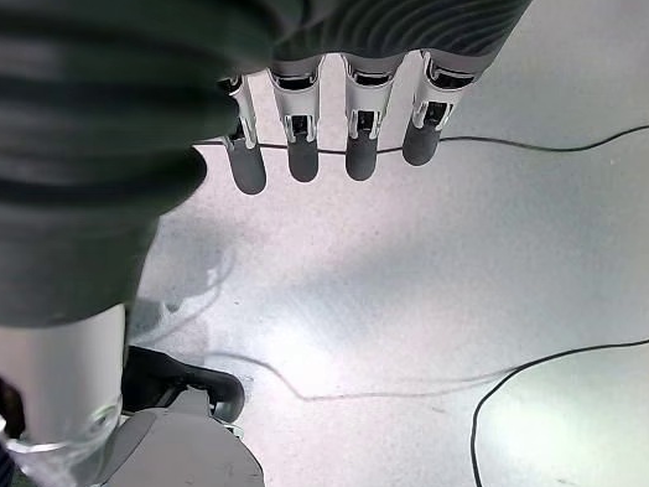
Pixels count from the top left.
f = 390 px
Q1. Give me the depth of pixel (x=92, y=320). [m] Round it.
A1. roughly 0.06 metres

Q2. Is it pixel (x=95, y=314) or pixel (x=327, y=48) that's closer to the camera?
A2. pixel (x=95, y=314)

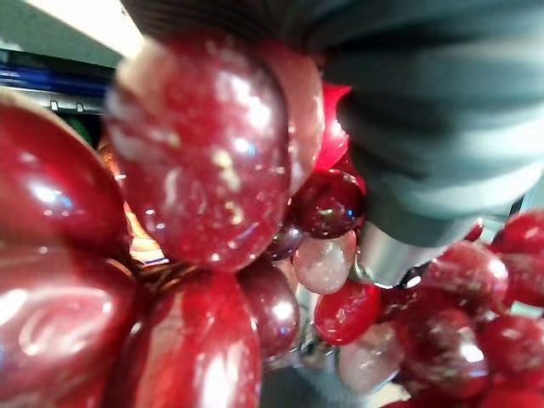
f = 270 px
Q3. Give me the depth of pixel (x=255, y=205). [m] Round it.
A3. roughly 0.06 metres

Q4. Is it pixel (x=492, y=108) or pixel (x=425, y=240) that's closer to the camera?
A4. pixel (x=492, y=108)

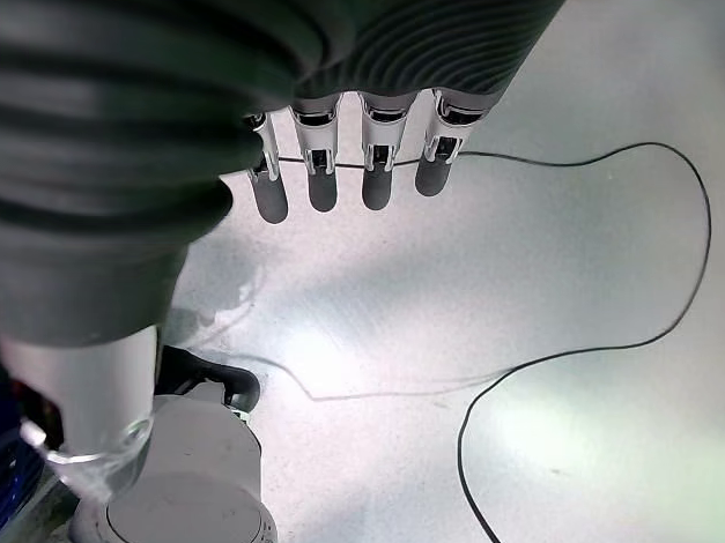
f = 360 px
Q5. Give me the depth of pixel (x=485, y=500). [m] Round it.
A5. roughly 0.60 metres

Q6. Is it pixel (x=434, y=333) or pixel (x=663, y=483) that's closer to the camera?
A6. pixel (x=434, y=333)

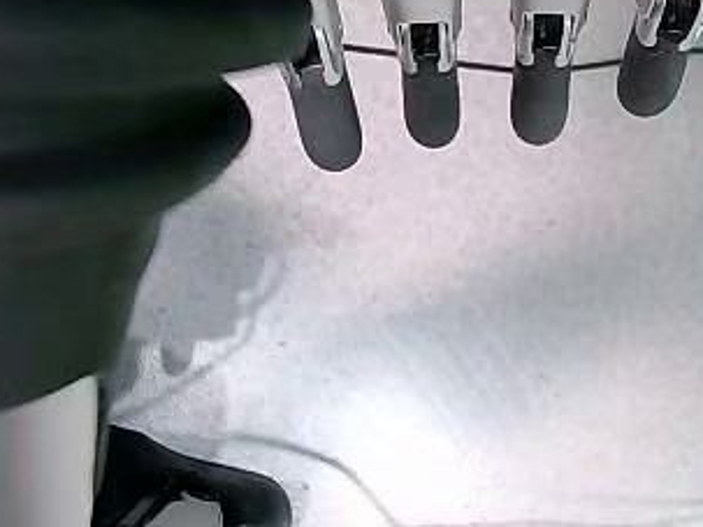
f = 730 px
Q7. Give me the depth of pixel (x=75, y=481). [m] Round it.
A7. roughly 0.07 metres

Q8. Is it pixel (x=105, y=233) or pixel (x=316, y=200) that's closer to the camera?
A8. pixel (x=105, y=233)

